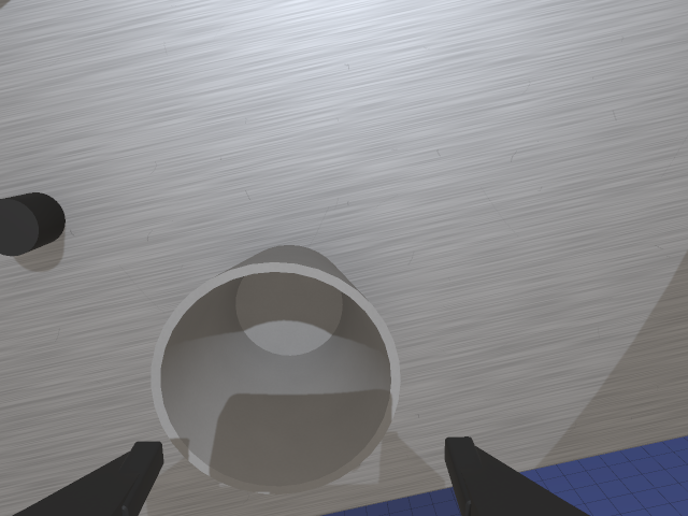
> In the wrist image, what vertical offset does the point at column 677, row 72 have from the end effector's pointing axis?
It's 10.2cm up.
> What's the fingertip-to-target distance if the target is the cup?
Distance is 10.5cm.
> tool tip to the cap, in tool frame
The move is 11.4cm to the left, 4.2cm up and 9.5cm forward.
> Give the along-axis distance from the fingertip plane to the point at column 621, row 151.
Approx. 13.1cm.
> fingertips to the point at column 613, row 273 under 42cm? (yes/no)
Yes.
> Please report the distance between the lens and the point at column 677, row 72.
I'd estimate 25.6cm.
